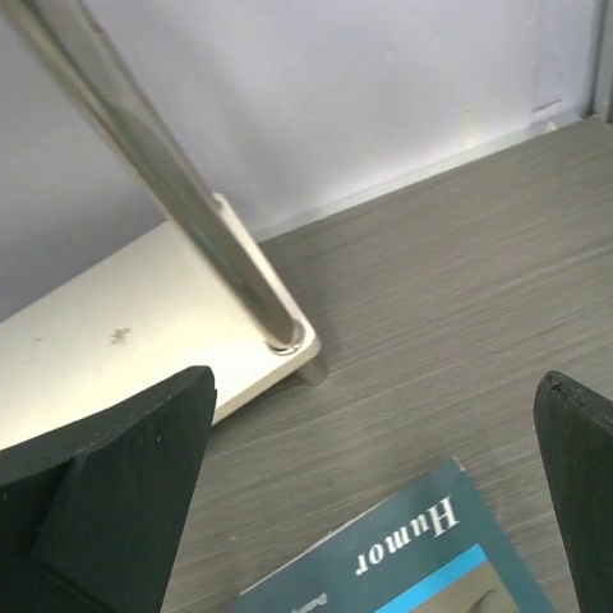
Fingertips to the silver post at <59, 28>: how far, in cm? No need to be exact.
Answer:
About 18 cm
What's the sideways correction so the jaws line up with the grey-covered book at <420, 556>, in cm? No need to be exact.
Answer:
Right by 3 cm
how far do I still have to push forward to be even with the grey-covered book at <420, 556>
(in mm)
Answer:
About 20 mm
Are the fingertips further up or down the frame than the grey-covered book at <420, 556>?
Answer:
Up
